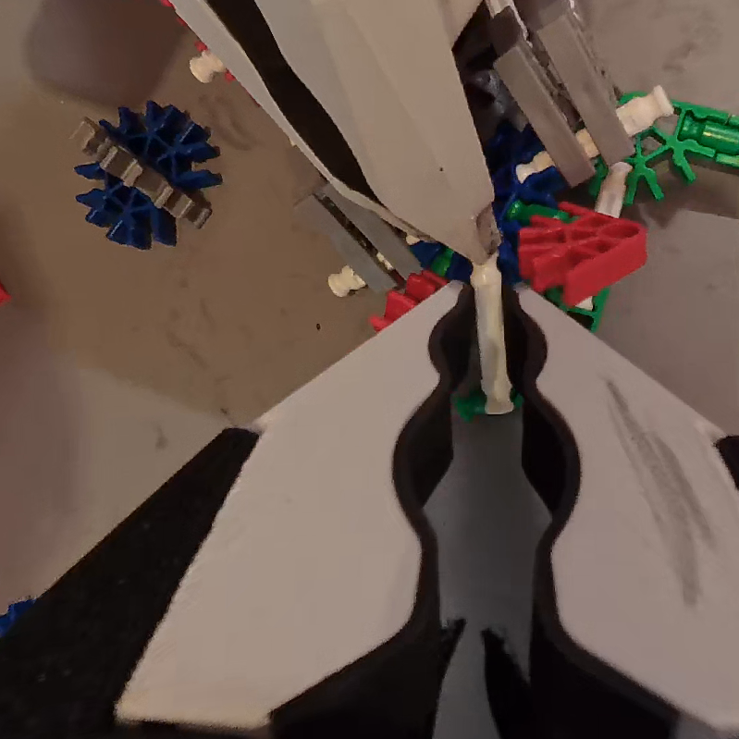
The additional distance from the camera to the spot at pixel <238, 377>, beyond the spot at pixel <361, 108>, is 0.087 meters.
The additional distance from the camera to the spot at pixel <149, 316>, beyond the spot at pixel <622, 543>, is 0.131 meters.
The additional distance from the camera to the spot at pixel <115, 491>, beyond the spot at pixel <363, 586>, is 0.130 meters.
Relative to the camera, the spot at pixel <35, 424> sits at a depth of 0.216 meters.
